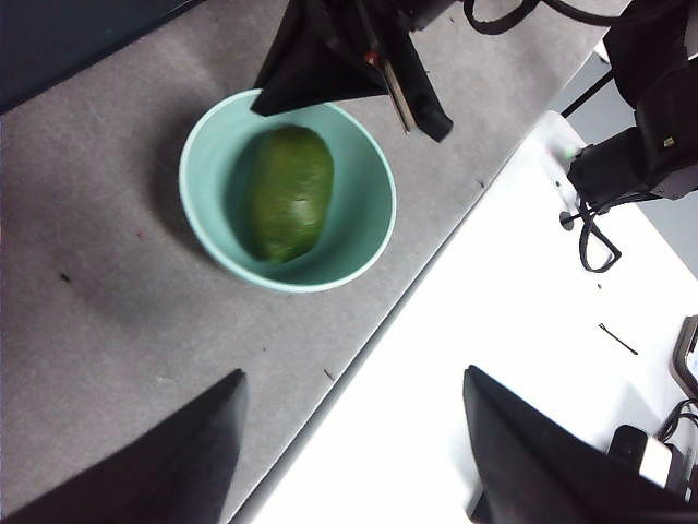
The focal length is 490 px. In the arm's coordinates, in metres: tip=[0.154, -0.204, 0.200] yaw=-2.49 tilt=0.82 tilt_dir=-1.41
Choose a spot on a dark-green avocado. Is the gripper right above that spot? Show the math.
Dark-green avocado: at (285, 194)
Going straight down, the gripper lands at: (213, 417)
Offset right in the image: about 0.020 m
Offset up in the image: about 0.118 m
Image right, in the arm's axes = (cos(yaw), sin(yaw)) = (cos(-2.49), sin(-2.49)) = (-0.795, -0.606)
Image up, in the arm's axes = (-sin(yaw), cos(yaw)) = (0.606, -0.795)
Move = offset right * image right + offset up * image up = 0.020 * (-0.795, -0.606) + 0.118 * (0.606, -0.795) = (0.056, -0.106) m
Goal = tip + move = (0.154, -0.204) + (0.056, -0.106) = (0.210, -0.310) m
Distance to move = sqrt(0.056^2 + (-0.106)^2) = 0.120 m
Lined up (within 0.02 m)? 0.120 >= 0.02, so no
